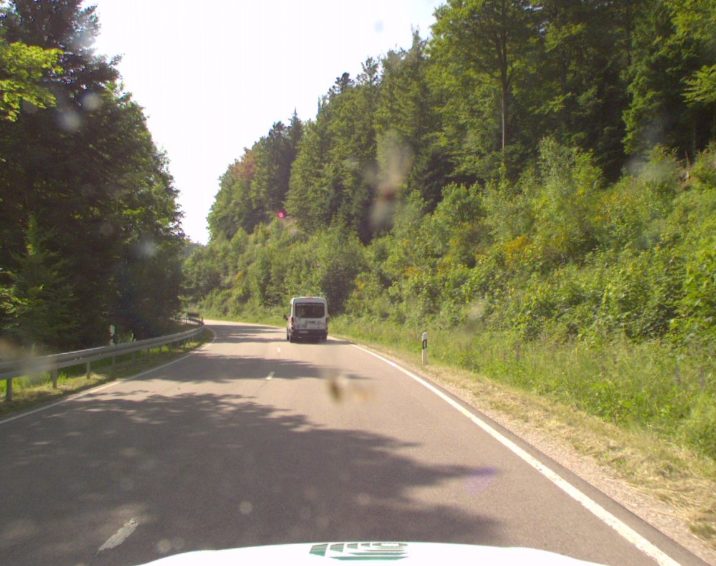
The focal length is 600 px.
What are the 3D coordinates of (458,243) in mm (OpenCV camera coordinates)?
(6424, -2379, 38491)

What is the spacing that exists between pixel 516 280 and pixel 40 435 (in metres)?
24.1

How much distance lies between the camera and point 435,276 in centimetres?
4309

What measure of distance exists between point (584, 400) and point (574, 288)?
440 inches

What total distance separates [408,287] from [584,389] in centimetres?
3096

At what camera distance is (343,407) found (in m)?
10.1

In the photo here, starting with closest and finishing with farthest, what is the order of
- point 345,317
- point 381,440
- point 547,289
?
point 381,440, point 547,289, point 345,317

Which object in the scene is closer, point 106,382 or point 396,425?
point 396,425

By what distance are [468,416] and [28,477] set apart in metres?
5.86

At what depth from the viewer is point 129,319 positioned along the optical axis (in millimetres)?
39501

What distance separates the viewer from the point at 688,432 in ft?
24.5

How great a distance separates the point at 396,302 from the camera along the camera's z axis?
143 ft

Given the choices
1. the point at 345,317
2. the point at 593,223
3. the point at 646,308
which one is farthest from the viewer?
the point at 345,317

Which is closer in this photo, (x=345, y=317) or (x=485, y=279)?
(x=485, y=279)

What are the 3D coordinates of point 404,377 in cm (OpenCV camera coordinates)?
(115, 231, 1482)

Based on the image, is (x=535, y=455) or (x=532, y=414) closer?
(x=535, y=455)

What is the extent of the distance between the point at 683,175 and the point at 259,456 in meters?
35.9

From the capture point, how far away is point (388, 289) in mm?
46588

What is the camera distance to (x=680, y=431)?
7809 millimetres

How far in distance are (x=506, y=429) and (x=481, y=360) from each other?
9.88 meters

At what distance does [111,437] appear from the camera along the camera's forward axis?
7822 millimetres

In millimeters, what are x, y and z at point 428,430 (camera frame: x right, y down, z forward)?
(941, 1944, 7975)

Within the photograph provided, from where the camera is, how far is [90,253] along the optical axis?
24.8 m
